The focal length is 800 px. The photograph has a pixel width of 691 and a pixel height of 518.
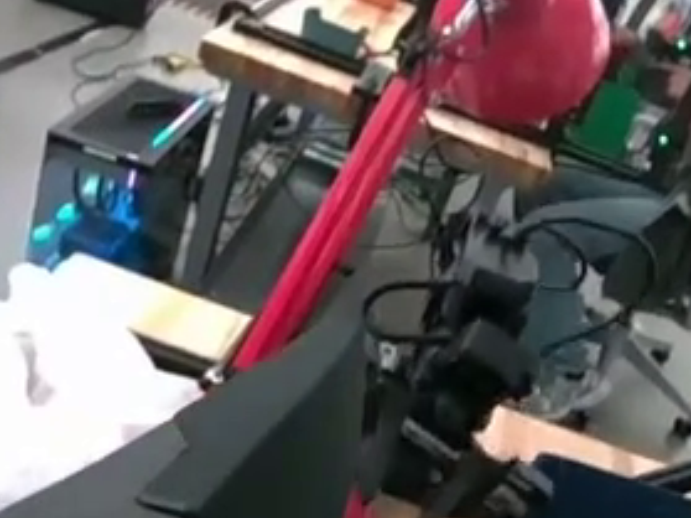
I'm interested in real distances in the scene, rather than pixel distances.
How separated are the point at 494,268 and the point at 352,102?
1148mm

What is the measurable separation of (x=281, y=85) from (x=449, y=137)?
0.37 metres

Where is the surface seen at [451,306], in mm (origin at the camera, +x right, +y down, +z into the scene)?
(81, 35, 601)

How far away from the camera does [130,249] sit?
1.97 metres

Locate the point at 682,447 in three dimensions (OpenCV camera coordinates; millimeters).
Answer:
(1037, 584, 2366)

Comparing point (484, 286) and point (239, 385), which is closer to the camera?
point (239, 385)

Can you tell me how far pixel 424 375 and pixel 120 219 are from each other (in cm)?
148.8

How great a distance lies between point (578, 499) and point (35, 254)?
170.0 centimetres

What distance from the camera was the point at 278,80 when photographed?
5.588ft

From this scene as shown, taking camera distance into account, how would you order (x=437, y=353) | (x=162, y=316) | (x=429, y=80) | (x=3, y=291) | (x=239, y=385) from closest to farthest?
(x=239, y=385)
(x=429, y=80)
(x=437, y=353)
(x=162, y=316)
(x=3, y=291)

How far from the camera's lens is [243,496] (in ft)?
0.23

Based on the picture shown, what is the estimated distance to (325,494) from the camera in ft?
0.30

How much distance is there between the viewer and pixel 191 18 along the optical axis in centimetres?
425.0

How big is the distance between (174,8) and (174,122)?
2.46 metres

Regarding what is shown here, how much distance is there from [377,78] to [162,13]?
2.76 metres

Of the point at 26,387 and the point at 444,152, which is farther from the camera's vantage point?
the point at 444,152

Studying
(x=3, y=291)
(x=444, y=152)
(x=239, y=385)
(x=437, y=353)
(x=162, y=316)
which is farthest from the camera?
(x=3, y=291)

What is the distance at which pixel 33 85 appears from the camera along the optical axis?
318.1cm

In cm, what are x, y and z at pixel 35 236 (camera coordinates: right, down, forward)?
(-71.3, -5.6, 203.7)

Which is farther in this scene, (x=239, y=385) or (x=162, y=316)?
(x=162, y=316)

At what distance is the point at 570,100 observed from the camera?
49.8 cm

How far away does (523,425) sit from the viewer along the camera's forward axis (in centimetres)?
86.9

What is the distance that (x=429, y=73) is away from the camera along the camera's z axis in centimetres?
46.7
